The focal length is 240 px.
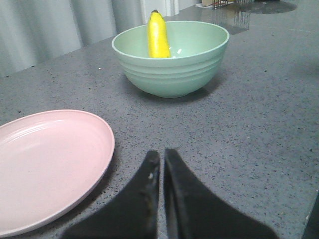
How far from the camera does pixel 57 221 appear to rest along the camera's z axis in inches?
9.86

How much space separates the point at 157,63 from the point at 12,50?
449 millimetres

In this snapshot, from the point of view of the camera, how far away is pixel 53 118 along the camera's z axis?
388 millimetres

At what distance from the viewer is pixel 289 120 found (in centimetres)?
36.5

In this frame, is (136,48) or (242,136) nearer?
(242,136)

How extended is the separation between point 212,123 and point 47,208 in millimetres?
240

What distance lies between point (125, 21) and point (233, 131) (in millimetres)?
592

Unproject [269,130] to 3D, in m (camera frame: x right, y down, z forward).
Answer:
(0.155, 0.029, 0.349)

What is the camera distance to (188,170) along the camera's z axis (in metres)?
0.09

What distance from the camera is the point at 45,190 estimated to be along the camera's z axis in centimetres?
27.8

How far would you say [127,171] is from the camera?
0.989 feet

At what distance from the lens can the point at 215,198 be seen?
7.2cm

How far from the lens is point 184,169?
0.09 meters

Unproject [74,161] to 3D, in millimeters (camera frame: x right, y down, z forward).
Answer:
(-108, 66, 314)

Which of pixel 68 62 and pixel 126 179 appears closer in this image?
pixel 126 179

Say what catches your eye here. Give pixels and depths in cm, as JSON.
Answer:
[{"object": "pink plate", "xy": [44, 164], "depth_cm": 31.5}]

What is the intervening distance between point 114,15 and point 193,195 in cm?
77.7

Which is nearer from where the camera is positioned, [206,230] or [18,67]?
[206,230]
